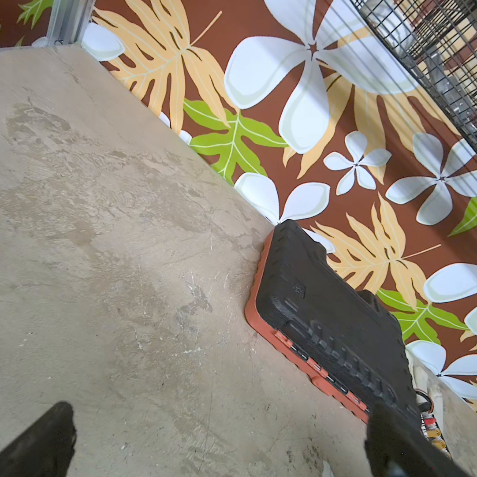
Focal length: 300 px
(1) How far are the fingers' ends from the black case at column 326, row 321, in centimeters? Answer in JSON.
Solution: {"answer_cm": 30.2}
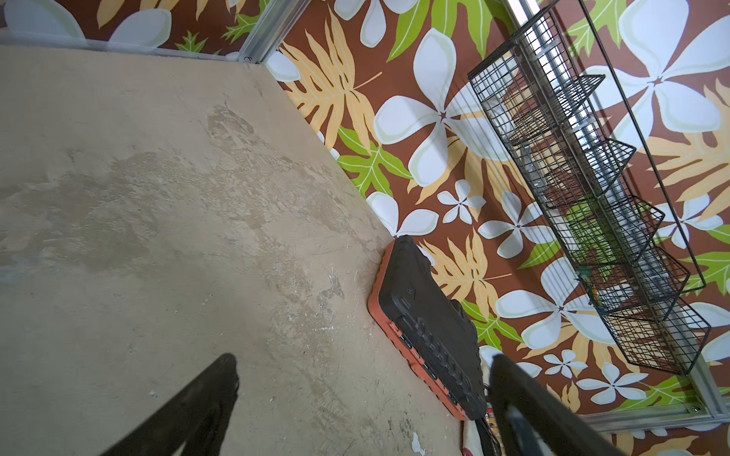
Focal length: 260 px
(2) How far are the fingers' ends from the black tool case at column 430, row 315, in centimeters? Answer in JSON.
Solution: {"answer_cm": 35.8}
